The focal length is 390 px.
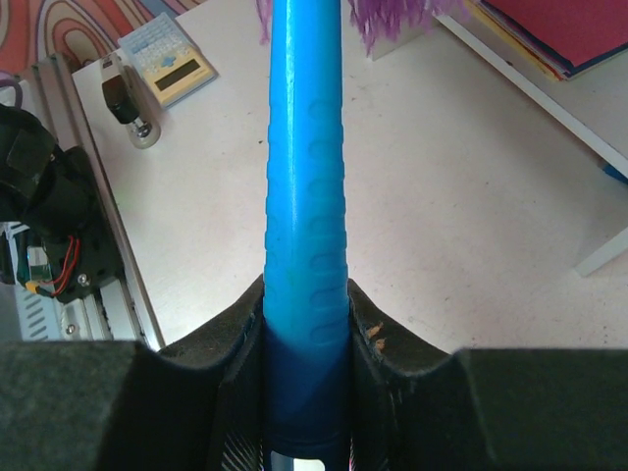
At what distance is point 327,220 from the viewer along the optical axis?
9.3 cm

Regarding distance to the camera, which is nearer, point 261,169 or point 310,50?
point 310,50

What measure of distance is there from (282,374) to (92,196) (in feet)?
1.400

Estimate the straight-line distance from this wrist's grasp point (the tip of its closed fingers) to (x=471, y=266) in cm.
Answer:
23.4

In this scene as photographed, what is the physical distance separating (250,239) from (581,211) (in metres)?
0.304

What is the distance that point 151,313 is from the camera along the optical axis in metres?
0.377

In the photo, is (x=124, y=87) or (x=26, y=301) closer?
(x=26, y=301)

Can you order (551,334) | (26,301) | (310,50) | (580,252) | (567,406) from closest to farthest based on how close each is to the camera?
(567,406) < (310,50) < (551,334) < (580,252) < (26,301)

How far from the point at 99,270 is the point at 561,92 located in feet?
1.394

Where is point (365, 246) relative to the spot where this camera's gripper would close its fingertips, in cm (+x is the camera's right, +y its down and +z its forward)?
(5.1, -1.1, 21.4)

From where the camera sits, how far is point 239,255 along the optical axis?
0.383 meters

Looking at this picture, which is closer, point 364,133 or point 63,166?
point 364,133

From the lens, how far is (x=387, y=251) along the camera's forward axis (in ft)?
1.172

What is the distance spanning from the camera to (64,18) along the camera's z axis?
0.555 m

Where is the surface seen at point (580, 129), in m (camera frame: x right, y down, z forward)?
(0.168, -0.069, 0.241)

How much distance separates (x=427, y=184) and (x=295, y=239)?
1.029 ft

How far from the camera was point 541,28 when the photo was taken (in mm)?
258

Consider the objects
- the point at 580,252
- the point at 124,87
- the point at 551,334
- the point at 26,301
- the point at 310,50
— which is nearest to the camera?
the point at 310,50

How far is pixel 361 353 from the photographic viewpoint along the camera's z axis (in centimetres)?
8.1

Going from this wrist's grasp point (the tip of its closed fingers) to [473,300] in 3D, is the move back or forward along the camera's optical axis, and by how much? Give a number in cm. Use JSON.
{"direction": "forward", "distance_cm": 17.6}

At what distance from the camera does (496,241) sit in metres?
0.343

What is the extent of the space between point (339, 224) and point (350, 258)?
0.268 meters

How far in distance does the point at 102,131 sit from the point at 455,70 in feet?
1.434

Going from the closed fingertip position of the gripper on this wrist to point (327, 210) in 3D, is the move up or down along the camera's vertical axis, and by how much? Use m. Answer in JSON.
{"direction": "up", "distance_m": 0.024}

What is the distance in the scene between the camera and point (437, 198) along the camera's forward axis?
370 mm

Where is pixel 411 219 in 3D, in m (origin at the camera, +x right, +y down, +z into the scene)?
(0.093, -0.019, 0.366)

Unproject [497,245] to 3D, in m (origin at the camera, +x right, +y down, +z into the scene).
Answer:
(0.162, 0.005, 0.341)
